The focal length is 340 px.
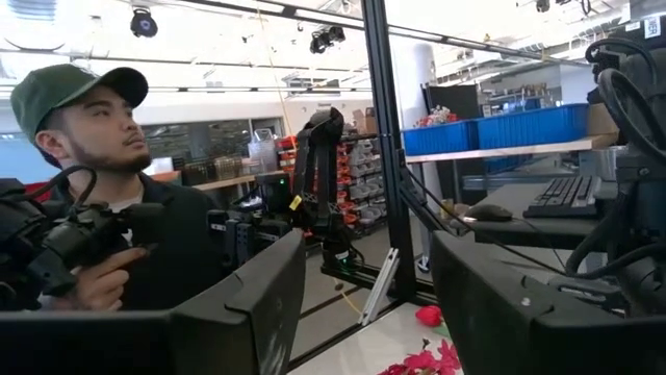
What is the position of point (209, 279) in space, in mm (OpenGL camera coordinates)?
(-241, -172, -633)

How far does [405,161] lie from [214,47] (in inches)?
156.96

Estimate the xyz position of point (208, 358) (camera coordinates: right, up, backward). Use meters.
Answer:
(-0.018, -0.024, -0.047)

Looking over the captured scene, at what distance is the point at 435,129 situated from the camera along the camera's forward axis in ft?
7.593

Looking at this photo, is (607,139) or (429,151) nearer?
(607,139)

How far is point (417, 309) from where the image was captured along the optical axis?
24.12 inches

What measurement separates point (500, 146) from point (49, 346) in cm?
225.8

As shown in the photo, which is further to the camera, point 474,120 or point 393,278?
point 474,120

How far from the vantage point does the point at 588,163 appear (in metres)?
1.787

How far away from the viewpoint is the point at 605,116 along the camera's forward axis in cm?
180.2

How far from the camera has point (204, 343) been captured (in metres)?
0.046

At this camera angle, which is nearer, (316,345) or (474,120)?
(316,345)

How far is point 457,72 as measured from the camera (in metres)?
4.541

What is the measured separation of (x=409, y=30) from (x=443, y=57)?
2.560ft

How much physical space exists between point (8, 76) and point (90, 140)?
11.500 ft

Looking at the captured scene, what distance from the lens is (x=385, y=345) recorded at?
526 millimetres

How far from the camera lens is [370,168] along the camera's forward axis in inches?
152.37

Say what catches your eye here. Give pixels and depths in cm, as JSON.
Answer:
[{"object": "green cap", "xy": [73, 88], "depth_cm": 52.2}]
